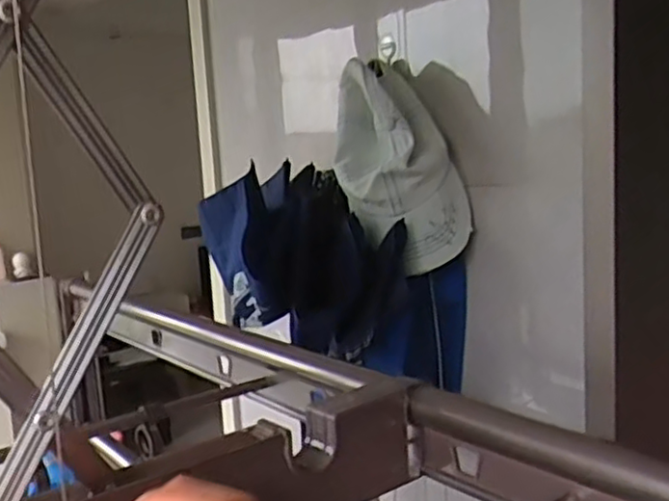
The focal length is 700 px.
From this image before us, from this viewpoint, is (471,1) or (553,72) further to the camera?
(471,1)

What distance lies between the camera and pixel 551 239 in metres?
0.950

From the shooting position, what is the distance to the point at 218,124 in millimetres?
1466

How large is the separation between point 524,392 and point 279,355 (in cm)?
73.4

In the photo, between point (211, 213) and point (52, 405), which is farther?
point (211, 213)

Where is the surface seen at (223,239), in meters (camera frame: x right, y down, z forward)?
(-0.174, -0.017, 1.092)

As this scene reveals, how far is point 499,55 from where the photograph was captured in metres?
0.981

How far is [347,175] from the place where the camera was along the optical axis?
0.945 metres

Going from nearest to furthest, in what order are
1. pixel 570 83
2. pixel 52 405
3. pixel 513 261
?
pixel 52 405, pixel 570 83, pixel 513 261

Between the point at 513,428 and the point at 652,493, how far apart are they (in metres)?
0.088

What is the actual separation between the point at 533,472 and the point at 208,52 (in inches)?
47.58

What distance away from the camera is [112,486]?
1.170 feet

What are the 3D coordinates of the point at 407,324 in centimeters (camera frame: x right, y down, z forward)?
(9.9, 10.0, 94.4)

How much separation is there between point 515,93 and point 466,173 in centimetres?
14.3

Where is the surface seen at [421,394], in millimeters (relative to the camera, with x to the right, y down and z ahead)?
(61, 101, 490)

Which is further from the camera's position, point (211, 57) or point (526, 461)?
point (211, 57)

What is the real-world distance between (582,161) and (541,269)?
0.821 ft

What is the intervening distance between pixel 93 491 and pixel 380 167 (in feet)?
2.030

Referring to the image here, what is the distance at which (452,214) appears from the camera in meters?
0.952

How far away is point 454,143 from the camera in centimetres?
103.5

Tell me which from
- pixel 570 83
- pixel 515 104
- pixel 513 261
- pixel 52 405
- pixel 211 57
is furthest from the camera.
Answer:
pixel 211 57

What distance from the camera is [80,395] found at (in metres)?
1.120

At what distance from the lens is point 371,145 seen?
918 mm
